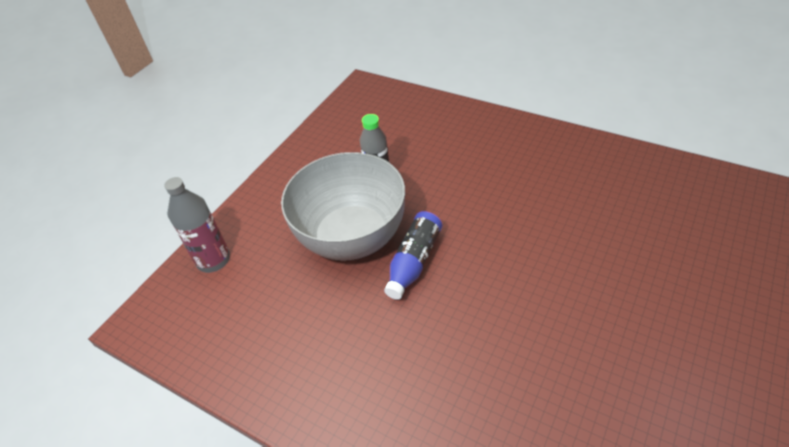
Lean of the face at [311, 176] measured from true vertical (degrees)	7
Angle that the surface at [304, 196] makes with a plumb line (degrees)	20
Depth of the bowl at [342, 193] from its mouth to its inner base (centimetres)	10.2
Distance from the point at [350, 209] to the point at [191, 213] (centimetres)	31.1
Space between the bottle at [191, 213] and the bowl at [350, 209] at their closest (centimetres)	12.4
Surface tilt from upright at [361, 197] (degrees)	43
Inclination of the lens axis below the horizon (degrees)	48
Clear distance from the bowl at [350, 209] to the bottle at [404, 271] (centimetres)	1.9
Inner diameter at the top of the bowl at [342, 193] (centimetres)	21.8
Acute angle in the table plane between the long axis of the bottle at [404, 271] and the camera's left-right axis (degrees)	67
